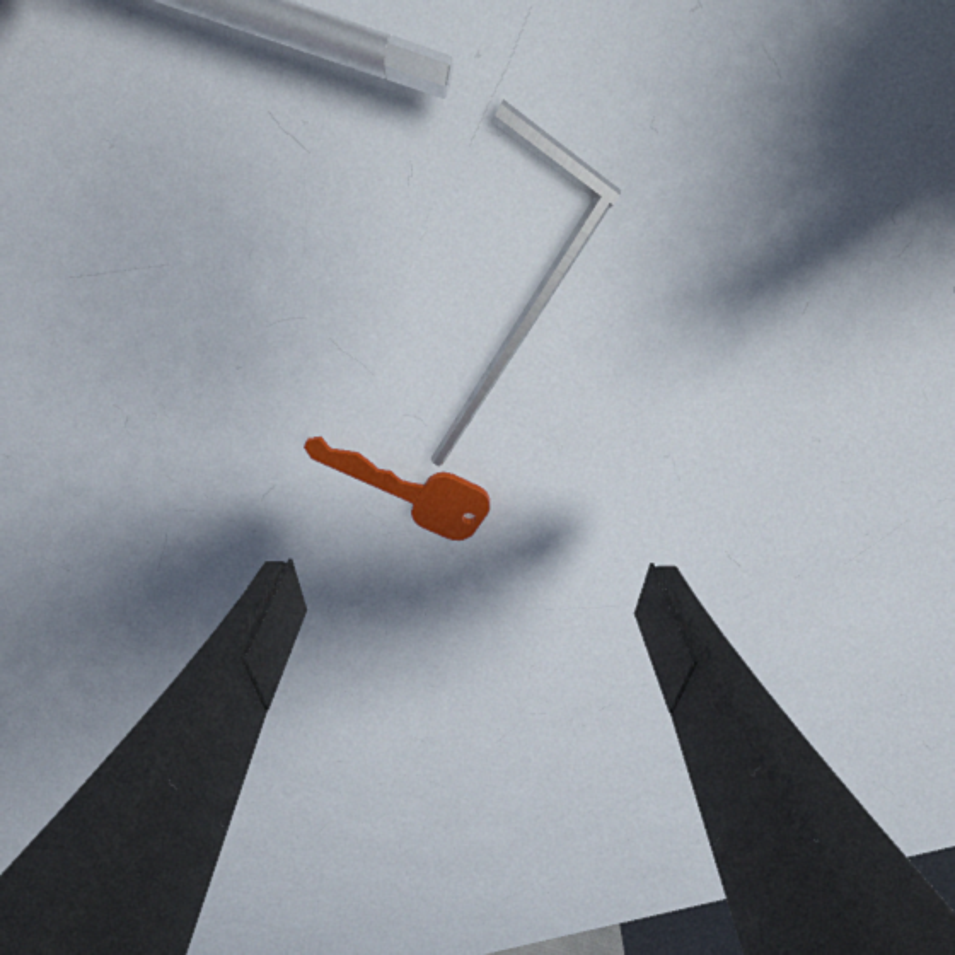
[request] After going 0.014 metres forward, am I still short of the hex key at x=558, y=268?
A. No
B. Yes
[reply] B.
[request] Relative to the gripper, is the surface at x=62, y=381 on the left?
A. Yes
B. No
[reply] A.
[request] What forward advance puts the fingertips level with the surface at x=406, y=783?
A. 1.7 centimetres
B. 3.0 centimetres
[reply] B.
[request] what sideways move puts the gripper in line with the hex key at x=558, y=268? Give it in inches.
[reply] 0.7 inches to the right
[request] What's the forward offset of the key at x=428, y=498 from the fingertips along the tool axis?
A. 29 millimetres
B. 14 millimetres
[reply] A.
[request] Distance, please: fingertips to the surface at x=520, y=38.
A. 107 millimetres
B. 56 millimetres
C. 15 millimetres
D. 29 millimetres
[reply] A.
